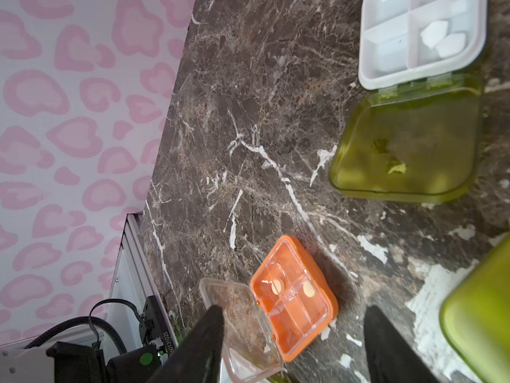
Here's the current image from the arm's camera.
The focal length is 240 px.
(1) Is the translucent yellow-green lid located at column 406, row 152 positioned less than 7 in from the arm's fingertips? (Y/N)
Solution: Y.
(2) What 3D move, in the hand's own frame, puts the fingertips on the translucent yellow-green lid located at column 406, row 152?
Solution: 2.8 in right, 1.4 in up, 3.2 in forward.
